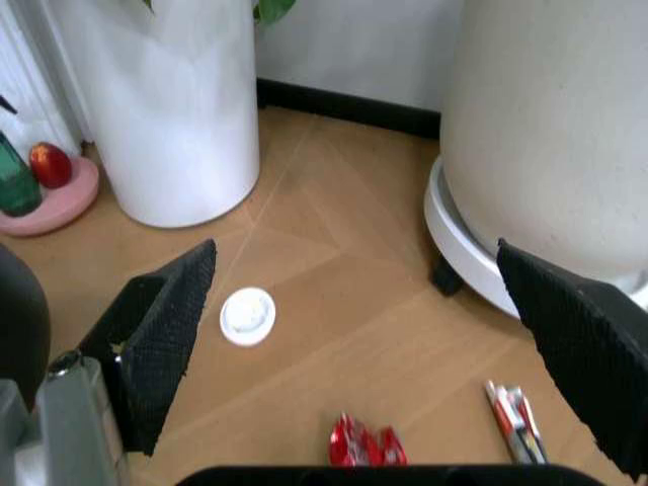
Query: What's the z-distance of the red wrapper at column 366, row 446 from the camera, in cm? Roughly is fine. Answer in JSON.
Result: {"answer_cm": 40}
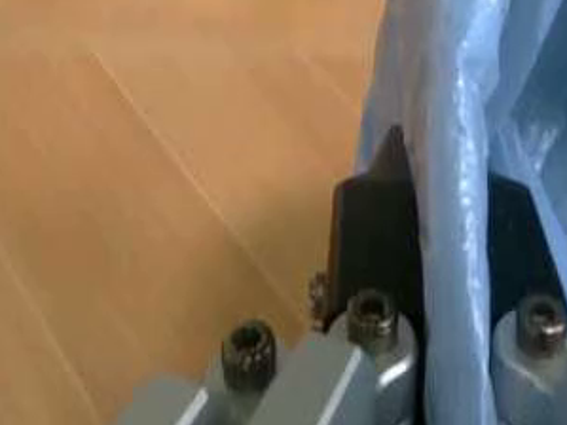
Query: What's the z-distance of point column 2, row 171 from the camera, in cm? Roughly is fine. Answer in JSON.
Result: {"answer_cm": 55}
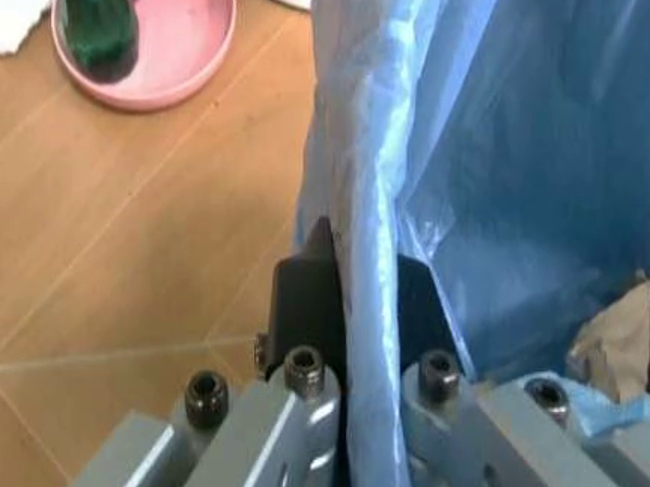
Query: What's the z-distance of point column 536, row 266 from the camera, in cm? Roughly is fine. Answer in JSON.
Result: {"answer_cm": 26}
